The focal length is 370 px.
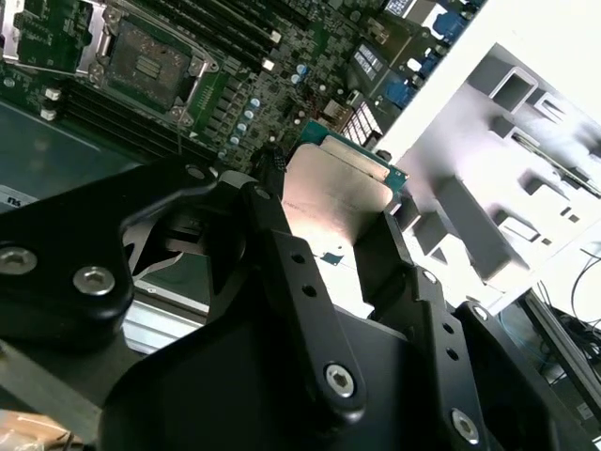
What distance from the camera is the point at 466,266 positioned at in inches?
18.53

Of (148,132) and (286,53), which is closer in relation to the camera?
(286,53)

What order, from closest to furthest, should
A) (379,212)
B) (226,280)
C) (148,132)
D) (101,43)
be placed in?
(226,280) < (379,212) < (101,43) < (148,132)

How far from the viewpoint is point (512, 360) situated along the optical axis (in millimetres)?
99

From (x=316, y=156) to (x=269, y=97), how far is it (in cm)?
21.4

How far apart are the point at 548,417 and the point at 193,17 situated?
327mm

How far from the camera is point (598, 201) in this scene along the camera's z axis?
1.388 feet

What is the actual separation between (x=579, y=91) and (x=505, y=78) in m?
0.106

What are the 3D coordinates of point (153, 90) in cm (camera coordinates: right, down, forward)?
(-12.8, -11.5, 32.4)

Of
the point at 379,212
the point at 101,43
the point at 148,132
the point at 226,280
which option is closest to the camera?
the point at 226,280

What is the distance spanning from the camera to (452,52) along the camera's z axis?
17.3 centimetres

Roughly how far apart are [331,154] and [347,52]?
0.211 m

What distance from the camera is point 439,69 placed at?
0.582ft

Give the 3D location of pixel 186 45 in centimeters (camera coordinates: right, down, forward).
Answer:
(-9.3, -14.6, 30.5)

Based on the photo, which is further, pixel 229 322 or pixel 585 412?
pixel 585 412

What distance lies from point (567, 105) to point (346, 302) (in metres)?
0.328

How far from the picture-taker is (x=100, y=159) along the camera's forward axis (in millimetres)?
340

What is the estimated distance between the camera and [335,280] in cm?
48.2

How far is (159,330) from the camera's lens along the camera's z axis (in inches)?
11.29

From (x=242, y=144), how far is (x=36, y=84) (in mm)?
185

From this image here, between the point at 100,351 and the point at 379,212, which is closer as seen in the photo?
the point at 100,351

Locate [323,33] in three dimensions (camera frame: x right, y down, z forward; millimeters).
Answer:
(20, -155, 304)

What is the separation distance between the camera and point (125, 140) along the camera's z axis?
349mm
